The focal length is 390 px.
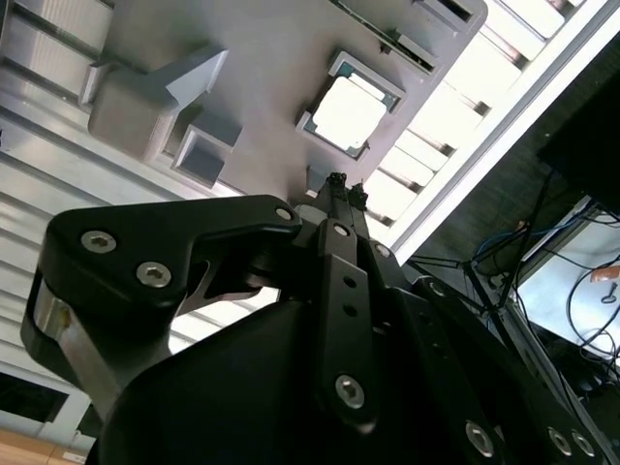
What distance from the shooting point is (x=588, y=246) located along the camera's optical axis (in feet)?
3.926

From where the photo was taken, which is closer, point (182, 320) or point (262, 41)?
point (262, 41)

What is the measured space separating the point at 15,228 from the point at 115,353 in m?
0.375

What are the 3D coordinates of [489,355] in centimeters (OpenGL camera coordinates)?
(4.6, -3.2, -9.7)

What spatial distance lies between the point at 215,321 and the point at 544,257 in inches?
46.34

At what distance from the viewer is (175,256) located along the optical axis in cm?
8.0

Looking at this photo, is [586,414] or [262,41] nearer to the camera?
[262,41]

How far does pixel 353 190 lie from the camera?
17.4 cm

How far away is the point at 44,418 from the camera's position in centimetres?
83.9

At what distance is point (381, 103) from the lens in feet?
0.894

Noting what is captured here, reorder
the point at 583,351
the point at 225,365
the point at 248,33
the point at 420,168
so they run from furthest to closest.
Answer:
1. the point at 583,351
2. the point at 420,168
3. the point at 248,33
4. the point at 225,365

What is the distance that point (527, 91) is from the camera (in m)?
0.289

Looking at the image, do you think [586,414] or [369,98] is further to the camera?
[586,414]

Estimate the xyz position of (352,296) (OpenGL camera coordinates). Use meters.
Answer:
(0.010, -0.015, -0.089)

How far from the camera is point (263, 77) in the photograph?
27.8cm

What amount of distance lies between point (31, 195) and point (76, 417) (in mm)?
724

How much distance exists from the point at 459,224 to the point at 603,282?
503 mm

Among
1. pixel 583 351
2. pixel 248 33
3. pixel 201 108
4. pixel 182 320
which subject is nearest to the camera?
pixel 248 33

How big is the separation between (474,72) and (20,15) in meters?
0.324

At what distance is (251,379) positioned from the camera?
0.067 metres

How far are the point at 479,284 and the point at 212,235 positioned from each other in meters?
1.245

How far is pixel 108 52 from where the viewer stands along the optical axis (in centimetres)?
27.1

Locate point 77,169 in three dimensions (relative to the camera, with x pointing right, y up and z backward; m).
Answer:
(-0.197, 0.052, -0.324)
